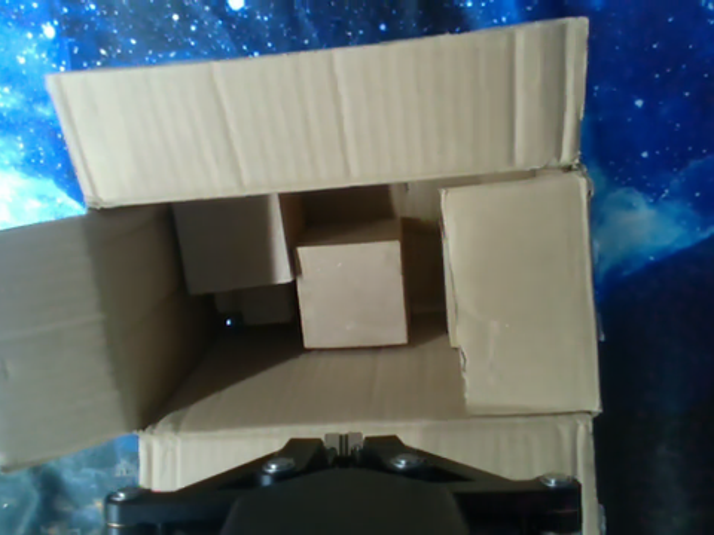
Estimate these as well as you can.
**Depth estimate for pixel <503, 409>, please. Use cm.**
29.1

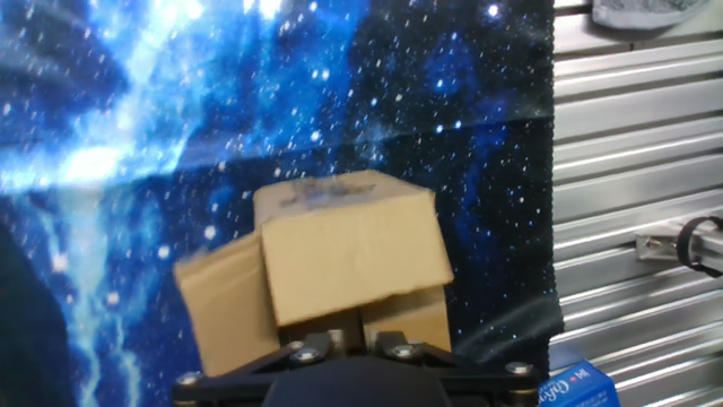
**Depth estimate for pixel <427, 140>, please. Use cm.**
45.8

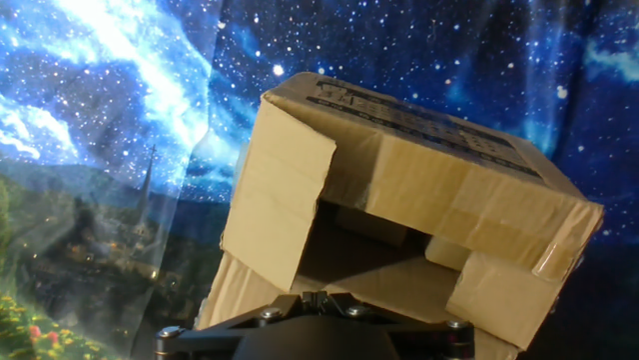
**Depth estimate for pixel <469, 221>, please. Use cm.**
27.2

